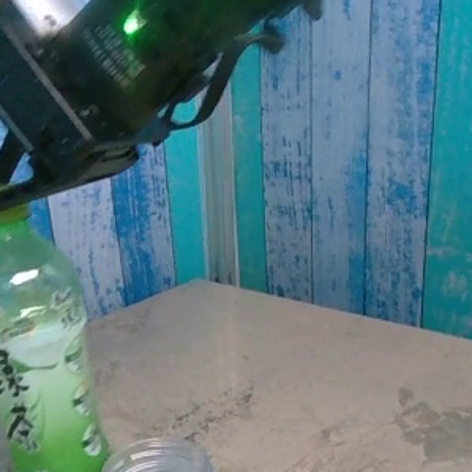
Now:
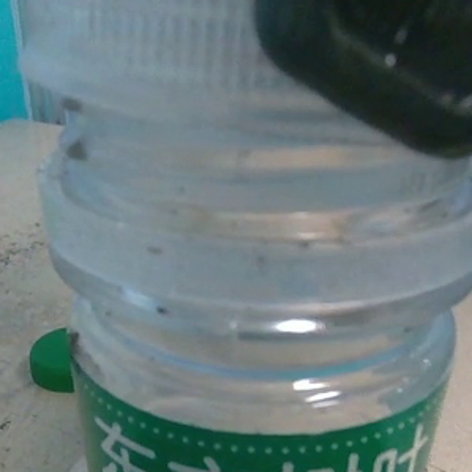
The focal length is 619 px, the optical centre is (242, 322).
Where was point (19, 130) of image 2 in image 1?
[201, 291]
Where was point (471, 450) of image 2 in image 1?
out of view
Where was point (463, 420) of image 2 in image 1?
out of view
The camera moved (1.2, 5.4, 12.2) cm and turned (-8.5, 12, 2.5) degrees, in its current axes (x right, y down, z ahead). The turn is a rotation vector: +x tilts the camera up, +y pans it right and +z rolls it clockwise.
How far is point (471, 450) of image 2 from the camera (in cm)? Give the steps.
In image 1: out of view, so can't triangulate
Depth ≈ 24.6 cm
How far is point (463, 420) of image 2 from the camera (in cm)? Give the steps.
In image 1: out of view, so can't triangulate
Depth ≈ 26.1 cm
